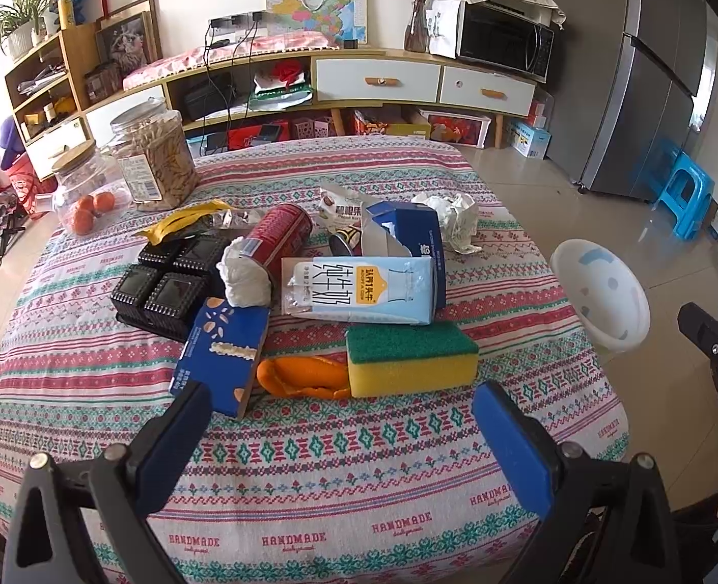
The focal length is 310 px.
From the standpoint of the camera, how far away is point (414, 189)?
0.41 m

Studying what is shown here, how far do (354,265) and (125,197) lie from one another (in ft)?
1.43

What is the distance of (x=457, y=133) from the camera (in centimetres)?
121.5

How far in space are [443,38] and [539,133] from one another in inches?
25.36

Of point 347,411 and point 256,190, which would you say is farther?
point 256,190

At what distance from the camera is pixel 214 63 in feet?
2.55

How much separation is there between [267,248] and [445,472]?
0.749 ft

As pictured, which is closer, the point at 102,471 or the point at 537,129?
the point at 102,471

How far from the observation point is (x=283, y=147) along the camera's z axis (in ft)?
1.56

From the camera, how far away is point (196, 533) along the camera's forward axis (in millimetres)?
140

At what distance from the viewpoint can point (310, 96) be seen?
0.93m

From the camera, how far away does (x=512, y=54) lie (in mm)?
859

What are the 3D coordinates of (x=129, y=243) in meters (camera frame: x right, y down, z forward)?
(-0.296, -0.064, 0.323)

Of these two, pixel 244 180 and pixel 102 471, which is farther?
pixel 244 180

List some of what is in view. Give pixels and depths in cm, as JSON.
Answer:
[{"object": "yellow-green sponge", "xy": [409, 358], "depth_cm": 19.0}, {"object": "torn dark blue box", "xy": [402, 231], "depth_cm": 26.0}, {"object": "blue snack box", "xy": [223, 353], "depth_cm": 21.4}, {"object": "patterned tablecloth", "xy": [305, 465], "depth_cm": 18.9}, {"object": "red can", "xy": [279, 233], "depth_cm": 27.4}, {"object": "light blue milk carton", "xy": [361, 289], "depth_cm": 22.7}]

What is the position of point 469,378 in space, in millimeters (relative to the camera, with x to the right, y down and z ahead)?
(75, 58, 197)

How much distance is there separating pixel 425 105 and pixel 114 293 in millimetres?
1280

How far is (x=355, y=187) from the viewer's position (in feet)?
1.33
